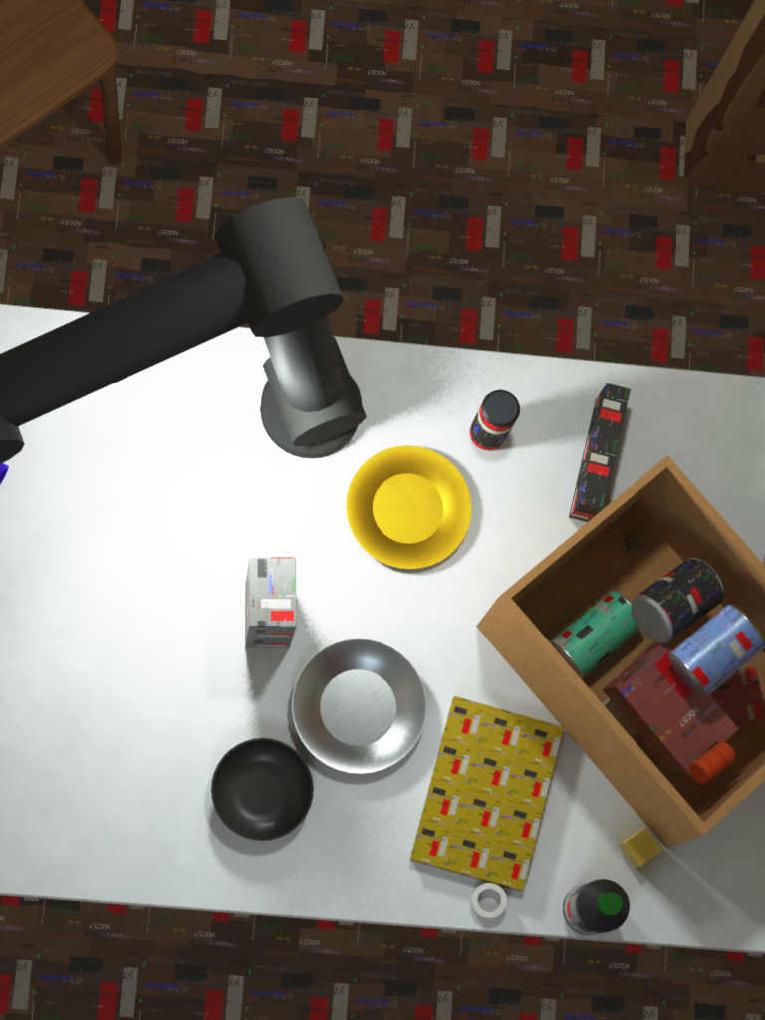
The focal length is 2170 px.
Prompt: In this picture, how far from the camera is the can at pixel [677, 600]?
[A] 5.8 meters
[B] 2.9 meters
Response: B

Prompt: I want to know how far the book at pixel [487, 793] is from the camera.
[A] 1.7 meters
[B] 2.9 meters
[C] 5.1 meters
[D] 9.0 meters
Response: B

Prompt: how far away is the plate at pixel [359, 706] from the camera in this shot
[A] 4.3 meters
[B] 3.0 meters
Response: B

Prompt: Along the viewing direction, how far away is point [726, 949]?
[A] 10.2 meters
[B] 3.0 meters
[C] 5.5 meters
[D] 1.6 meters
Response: B

